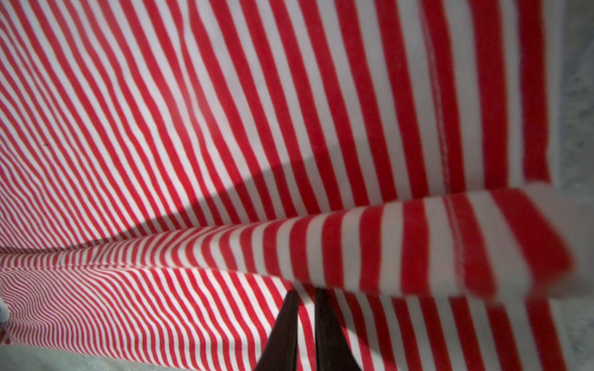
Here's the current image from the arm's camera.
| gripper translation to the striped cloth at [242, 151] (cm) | left by 2.5, up by 6.0, forward by 2.0 |
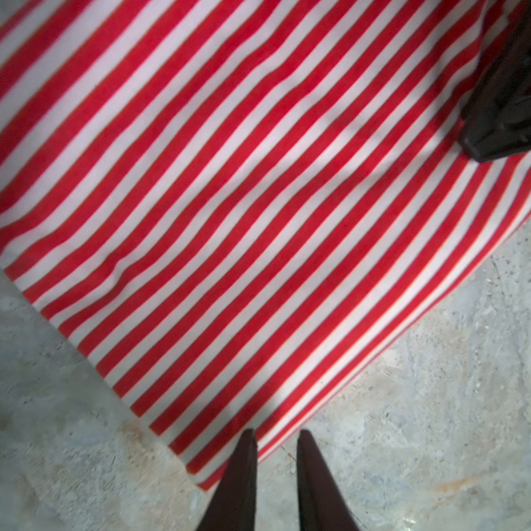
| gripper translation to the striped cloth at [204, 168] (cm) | left by 2.7, up by 6.9, forward by 5.0 |
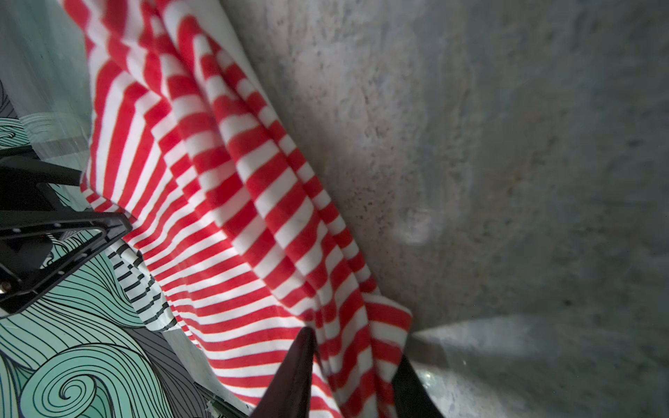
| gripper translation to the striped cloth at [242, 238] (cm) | left by 3.7, up by 3.8, forward by 1.2 |
